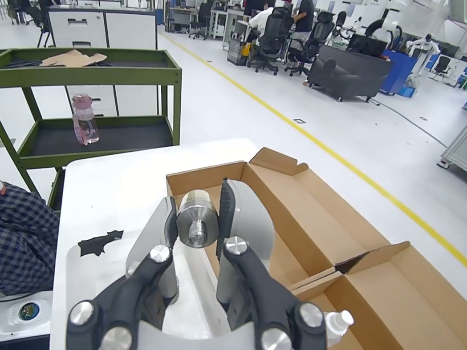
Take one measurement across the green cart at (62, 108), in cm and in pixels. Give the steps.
Physical span: about 75.1 cm
Edge pixels: (2, 142), (167, 52)
Span in pixels = sqrt((167 - 2)^2 + (142 - 52)^2) = 188 px
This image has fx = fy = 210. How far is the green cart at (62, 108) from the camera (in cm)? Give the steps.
Depth = focal length * physical span / span in pixels = 210 * 75.1 / 188 = 83.9 cm
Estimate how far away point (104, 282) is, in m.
0.371
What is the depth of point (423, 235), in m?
1.269
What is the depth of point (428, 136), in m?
2.394
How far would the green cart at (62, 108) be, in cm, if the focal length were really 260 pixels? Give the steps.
Depth = focal length * physical span / span in pixels = 260 * 75.1 / 188 = 103.9 cm
